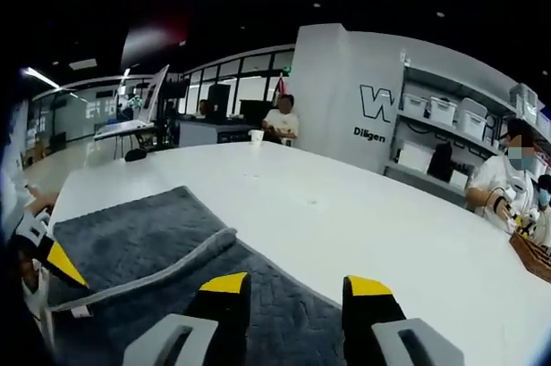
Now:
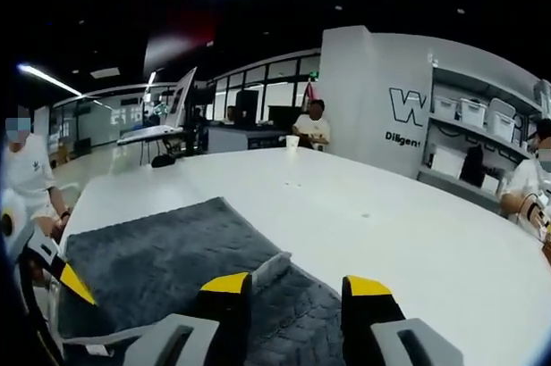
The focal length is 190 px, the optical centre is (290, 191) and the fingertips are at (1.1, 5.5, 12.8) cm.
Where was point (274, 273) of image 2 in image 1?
[220, 245]
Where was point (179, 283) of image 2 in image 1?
[147, 254]
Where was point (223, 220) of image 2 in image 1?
[184, 205]
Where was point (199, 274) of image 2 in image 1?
[162, 247]
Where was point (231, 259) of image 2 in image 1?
[189, 235]
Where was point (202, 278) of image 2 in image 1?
[165, 251]
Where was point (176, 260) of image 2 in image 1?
[145, 237]
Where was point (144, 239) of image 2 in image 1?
[119, 222]
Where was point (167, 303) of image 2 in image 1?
[137, 270]
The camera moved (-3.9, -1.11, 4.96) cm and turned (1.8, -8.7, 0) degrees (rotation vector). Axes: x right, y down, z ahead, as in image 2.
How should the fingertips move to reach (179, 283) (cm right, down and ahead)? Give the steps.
Same point in image 1: (147, 254)
Lens distortion: too large to triangulate
Estimated depth ≈ 16.4 cm
Right of the camera ≈ -12.3 cm
Down from the camera ≈ 10.1 cm
Offset = (right, down, depth) − fingertips = (-12.3, 10.1, 16.4) − (1.1, 5.5, 12.8) = (-13.4, 4.6, 3.6) cm
Between the fingers? no
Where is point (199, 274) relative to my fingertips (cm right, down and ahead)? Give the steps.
Same point in image 1: (162, 247)
Lens distortion: too large to triangulate
Estimated depth ≈ 18.4 cm
Right of the camera ≈ -10.6 cm
Down from the camera ≈ 9.5 cm
Offset = (right, down, depth) − fingertips = (-10.6, 9.5, 18.4) − (1.1, 5.5, 12.8) = (-11.7, 4.0, 5.6) cm
Between the fingers? no
